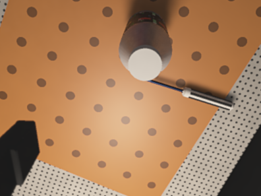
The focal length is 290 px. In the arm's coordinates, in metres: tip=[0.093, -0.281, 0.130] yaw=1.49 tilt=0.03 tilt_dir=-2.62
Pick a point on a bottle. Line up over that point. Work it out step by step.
Bottle: at (145, 44)
Going straight down, the gripper lands at: (149, 50)
Error right in the image ≈ -0.004 m
Error up in the image ≈ 0.001 m
Image right, in the arm's axes = (cos(yaw), sin(yaw)) = (cos(1.49), sin(1.49)) = (0.081, 0.997)
Image up, in the arm's axes = (-sin(yaw), cos(yaw)) = (-0.997, 0.081)
Move = error right × image right + error up × image up = -0.004 × (0.081, 0.997) + 0.001 × (-0.997, 0.081) = (-0.001, -0.004) m
Goal = tip + move = (0.093, -0.281) + (-0.001, -0.004) = (0.092, -0.285) m
Length of the move = √((-0.001)² + (-0.004)²) = 0.004 m
Already lined up (within 0.02 m)? 0.004 < 0.02, so yes
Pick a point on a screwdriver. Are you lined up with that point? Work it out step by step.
Screwdriver: at (200, 96)
Going straight down, the gripper lands at: (149, 50)
Error right in the image ≈ 0.074 m
Error up in the image ≈ -0.105 m
Image right, in the arm's axes = (cos(yaw), sin(yaw)) = (cos(1.49), sin(1.49)) = (0.081, 0.997)
Image up, in the arm's axes = (-sin(yaw), cos(yaw)) = (-0.997, 0.081)
Move = error right × image right + error up × image up = 0.074 × (0.081, 0.997) + (-0.105) × (-0.997, 0.081) = (0.111, 0.065) m
Goal = tip + move = (0.093, -0.281) + (0.111, 0.065) = (0.204, -0.216) m
Length of the move = √(0.111² + 0.065²) = 0.129 m
Lined up (within 0.02 m)? 0.129 ≥ 0.02, so no
